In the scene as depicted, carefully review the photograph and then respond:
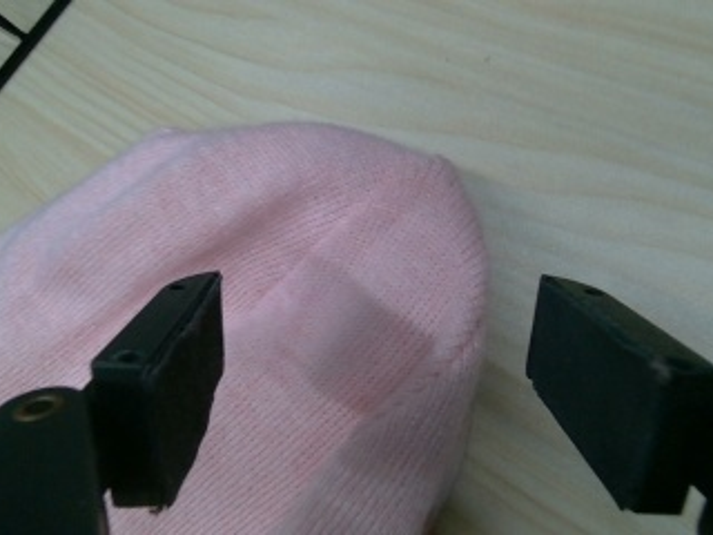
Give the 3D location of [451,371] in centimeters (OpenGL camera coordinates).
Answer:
(2.2, -2.5, -11.7)

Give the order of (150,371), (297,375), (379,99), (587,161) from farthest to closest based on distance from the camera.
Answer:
1. (379,99)
2. (587,161)
3. (297,375)
4. (150,371)

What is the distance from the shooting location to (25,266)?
0.487ft

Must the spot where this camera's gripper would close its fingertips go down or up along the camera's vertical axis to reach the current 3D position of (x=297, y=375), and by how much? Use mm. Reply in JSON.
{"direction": "down", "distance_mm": 23}

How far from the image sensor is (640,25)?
165 millimetres

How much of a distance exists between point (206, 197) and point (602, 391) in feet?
0.35

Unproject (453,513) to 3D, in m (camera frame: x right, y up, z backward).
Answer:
(0.027, -0.069, -0.137)

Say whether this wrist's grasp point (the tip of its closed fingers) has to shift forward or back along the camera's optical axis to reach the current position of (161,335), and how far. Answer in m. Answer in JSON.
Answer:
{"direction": "back", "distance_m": 0.042}

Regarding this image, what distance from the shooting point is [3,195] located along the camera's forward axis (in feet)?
0.68

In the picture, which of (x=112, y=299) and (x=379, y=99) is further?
(x=379, y=99)

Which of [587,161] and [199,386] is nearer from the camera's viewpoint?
[199,386]

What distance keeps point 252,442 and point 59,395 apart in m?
0.07

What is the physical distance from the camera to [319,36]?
0.19 m

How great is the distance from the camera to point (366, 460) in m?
0.10

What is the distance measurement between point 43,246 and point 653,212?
0.19 m

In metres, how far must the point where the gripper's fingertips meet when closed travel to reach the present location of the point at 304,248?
0.03

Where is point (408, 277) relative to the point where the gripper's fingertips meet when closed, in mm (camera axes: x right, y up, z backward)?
(11, 4, -12)

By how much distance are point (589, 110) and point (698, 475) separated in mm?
124

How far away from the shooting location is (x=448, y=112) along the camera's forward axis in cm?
17.1

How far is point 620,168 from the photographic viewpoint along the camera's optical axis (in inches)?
6.03

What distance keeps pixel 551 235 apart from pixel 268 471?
108 mm

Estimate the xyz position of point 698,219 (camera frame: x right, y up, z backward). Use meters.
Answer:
(0.098, 0.014, -0.144)

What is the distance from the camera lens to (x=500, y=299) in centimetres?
14.9

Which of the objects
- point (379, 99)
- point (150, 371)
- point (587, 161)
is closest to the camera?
point (150, 371)

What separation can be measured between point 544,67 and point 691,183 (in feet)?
0.19

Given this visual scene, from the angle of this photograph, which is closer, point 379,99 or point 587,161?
point 587,161

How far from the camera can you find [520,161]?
160mm
